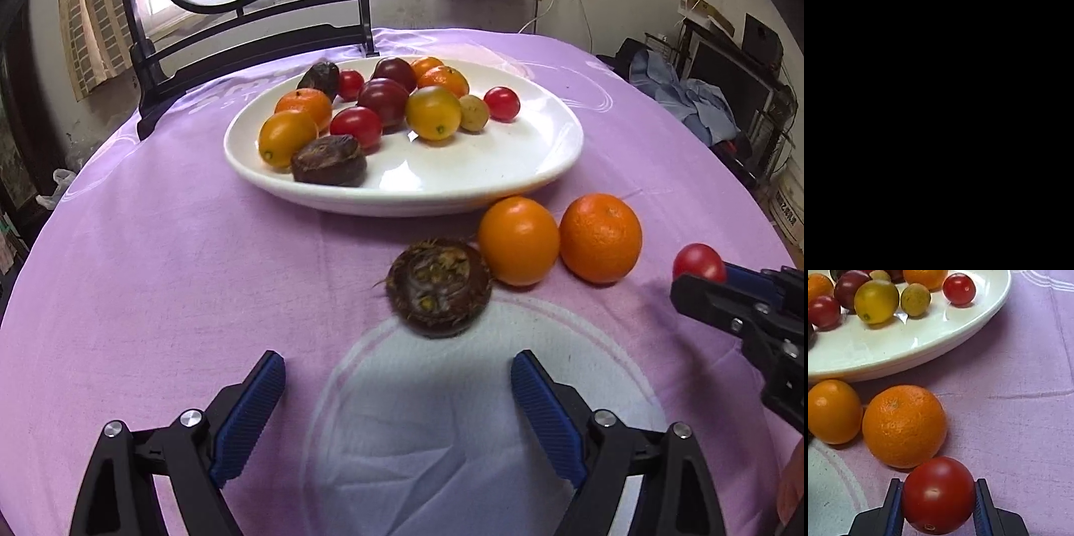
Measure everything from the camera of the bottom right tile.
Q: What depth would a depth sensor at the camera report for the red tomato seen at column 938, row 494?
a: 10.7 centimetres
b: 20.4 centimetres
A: a
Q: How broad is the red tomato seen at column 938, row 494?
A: 2.8 centimetres
